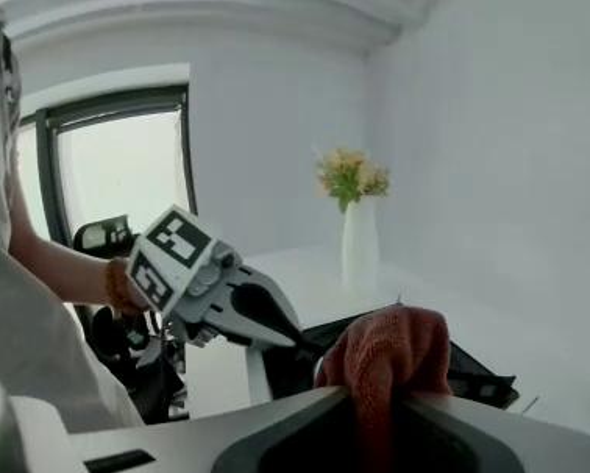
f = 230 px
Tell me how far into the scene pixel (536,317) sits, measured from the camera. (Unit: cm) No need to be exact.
52 centimetres
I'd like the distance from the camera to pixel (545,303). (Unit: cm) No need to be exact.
49 centimetres
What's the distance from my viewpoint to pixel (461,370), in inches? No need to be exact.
7 inches
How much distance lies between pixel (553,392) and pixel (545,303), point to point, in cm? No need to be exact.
62 centimetres
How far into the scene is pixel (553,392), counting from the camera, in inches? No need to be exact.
6 inches
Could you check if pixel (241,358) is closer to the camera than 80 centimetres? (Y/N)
Y
